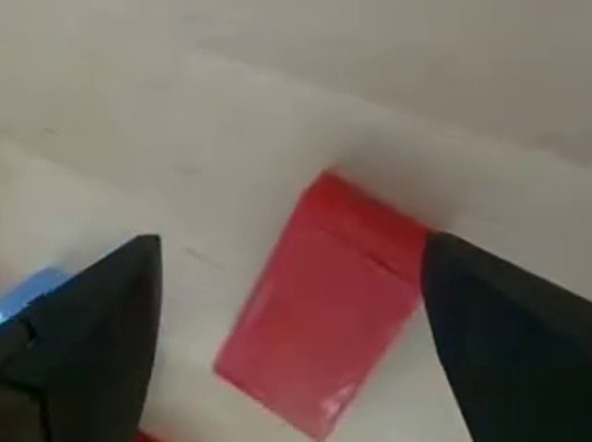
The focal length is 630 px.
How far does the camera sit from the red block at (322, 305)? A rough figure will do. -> 0.15 m.
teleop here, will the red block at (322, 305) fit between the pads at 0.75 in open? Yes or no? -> No.
